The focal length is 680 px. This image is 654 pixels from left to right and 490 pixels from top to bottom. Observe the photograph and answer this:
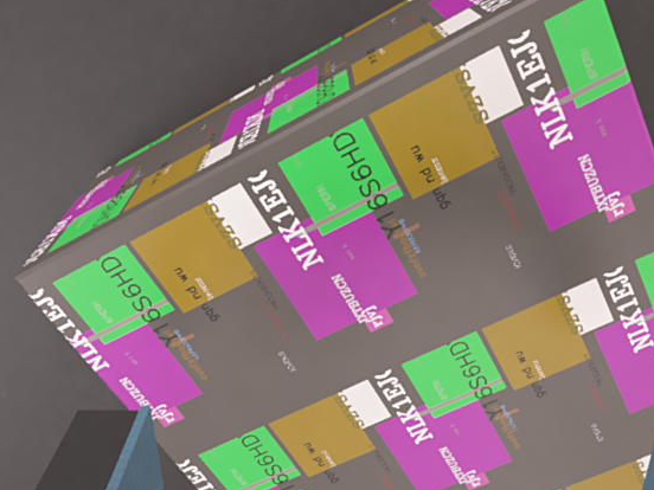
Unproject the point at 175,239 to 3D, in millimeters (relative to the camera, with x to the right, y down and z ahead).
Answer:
(-29, -1, 132)

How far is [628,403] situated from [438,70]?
87mm

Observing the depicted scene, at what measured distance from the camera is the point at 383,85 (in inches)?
4.70

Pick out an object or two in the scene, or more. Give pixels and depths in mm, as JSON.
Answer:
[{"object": "box", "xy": [402, 278], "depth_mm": 136}]

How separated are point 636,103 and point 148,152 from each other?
0.380ft

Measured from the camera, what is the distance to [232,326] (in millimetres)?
141

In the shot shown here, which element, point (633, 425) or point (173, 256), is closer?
point (173, 256)

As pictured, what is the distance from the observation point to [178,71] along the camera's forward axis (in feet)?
0.589

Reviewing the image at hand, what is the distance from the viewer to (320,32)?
0.176 m

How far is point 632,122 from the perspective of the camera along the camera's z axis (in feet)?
0.403

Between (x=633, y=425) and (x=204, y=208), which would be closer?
(x=204, y=208)

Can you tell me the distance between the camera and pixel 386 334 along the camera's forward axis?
142 millimetres

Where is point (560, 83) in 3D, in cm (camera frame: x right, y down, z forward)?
(4.1, -2.8, 12.0)

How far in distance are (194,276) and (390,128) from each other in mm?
48

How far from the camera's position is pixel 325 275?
0.446ft

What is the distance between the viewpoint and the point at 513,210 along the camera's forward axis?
130 mm

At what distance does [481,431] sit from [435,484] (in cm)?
1.9

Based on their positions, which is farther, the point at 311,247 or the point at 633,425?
the point at 633,425
